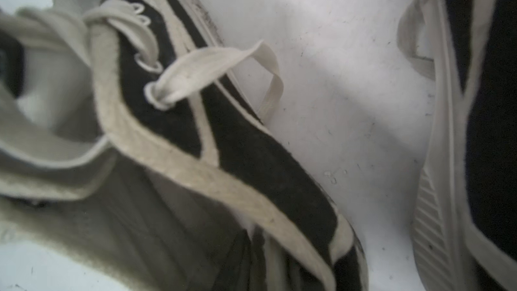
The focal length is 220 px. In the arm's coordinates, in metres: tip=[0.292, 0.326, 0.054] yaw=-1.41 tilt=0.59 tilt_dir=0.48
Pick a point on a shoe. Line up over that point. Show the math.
Shoe: at (497, 2)
Where the gripper would land: (267, 241)
Offset right in the picture ≈ 0.077 m
Offset up in the picture ≈ 0.081 m
Picture right, in the arm's axes = (cos(yaw), sin(yaw)) = (cos(-1.41), sin(-1.41)) = (0.160, -0.987)
Picture up, in the arm's axes = (-sin(yaw), cos(yaw)) = (0.987, 0.160)
Move = offset right × picture right + offset up × picture up = 0.077 × (0.160, -0.987) + 0.081 × (0.987, 0.160) = (0.092, -0.063) m
Target = tip + move = (0.292, 0.326) + (0.092, -0.063) = (0.384, 0.263) m
Length of the move = √(0.092² + (-0.063)²) = 0.112 m
Lined up before the move (within 0.02 m)? 0.112 ≥ 0.02, so no
